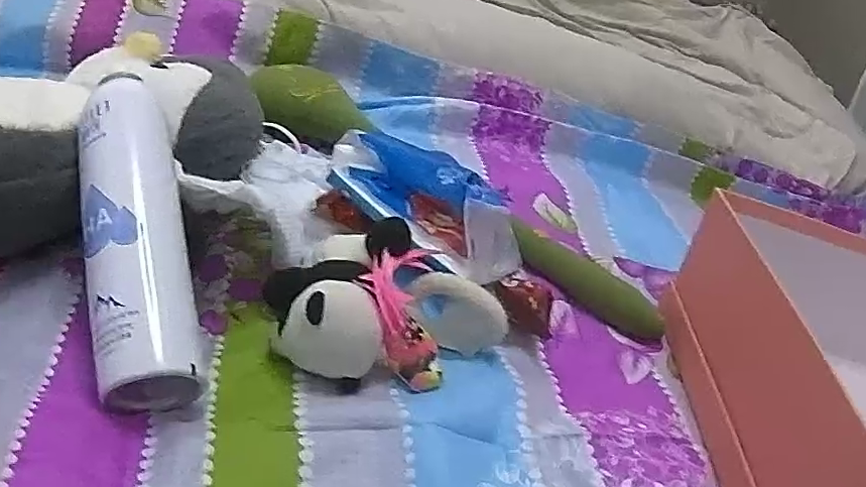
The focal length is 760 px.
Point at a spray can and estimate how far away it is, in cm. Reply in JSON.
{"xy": [139, 280], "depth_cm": 37.5}
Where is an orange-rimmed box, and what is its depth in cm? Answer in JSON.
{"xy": [828, 459], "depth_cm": 32.2}
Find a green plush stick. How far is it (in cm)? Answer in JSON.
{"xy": [593, 290], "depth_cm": 54.3}
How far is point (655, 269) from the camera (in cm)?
60.0
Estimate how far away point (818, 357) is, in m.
0.347
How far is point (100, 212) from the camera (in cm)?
39.1
